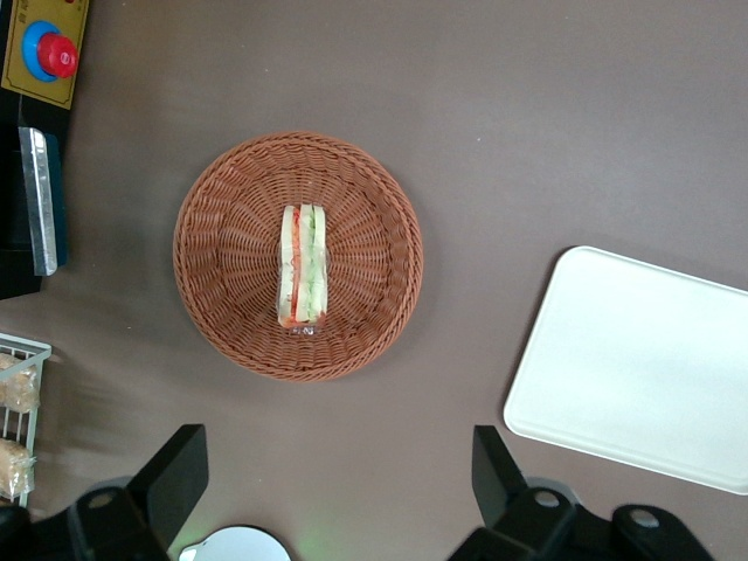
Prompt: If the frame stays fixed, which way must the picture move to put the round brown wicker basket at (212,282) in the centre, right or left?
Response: right

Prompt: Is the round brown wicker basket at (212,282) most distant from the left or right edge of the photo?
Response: right

